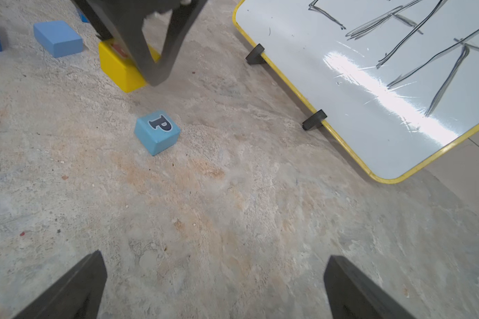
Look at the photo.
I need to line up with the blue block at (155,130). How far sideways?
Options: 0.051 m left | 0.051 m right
0.051 m left

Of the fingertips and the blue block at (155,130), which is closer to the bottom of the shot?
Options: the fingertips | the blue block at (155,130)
the fingertips

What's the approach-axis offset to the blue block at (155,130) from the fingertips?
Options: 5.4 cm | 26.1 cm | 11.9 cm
11.9 cm

